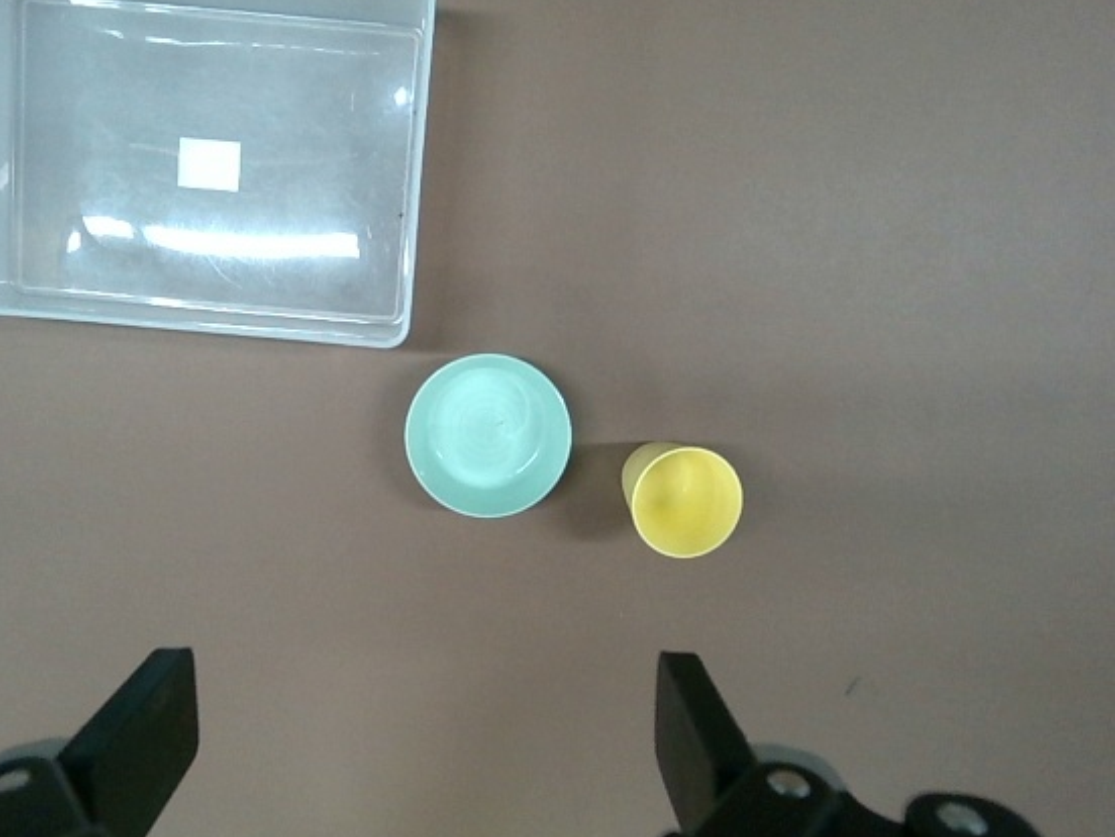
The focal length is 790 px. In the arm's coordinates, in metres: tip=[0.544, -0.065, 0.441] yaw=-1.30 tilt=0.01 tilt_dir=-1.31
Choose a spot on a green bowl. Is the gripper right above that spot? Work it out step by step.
Green bowl: pixel (489, 425)
Spot straight below the gripper: (454, 433)
Offset right in the image ≈ 0.027 m
Offset up in the image ≈ 0.005 m
Image right, in the arm's axes = (cos(yaw), sin(yaw)) = (cos(-1.30), sin(-1.30)) = (0.267, -0.964)
Image up, in the arm's axes = (-sin(yaw), cos(yaw)) = (0.964, 0.267)
Move = offset right × image right + offset up × image up = 0.027 × (0.267, -0.964) + 0.005 × (0.964, 0.267) = (0.012, -0.025) m
New position = tip + move = (0.544, -0.065) + (0.012, -0.025) = (0.556, -0.090) m
Length of the move = √(0.012² + (-0.025)²) = 0.028 m
Lined up (within 0.02 m)? 0.028 ≥ 0.02, so no
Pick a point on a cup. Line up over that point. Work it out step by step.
Cup: pixel (681, 490)
Spot straight below the gripper: (454, 433)
Offset right in the image ≈ 0.162 m
Offset up in the image ≈ -0.037 m
Image right, in the arm's axes = (cos(yaw), sin(yaw)) = (cos(-1.30), sin(-1.30)) = (0.267, -0.964)
Image up, in the arm's axes = (-sin(yaw), cos(yaw)) = (0.964, 0.267)
Move = offset right × image right + offset up × image up = 0.162 × (0.267, -0.964) + (-0.037) × (0.964, 0.267) = (0.008, -0.166) m
New position = tip + move = (0.544, -0.065) + (0.008, -0.166) = (0.552, -0.231) m
Length of the move = √(0.008² + (-0.166)²) = 0.166 m
Lined up to begin with (within 0.02 m)? 0.166 ≥ 0.02, so no
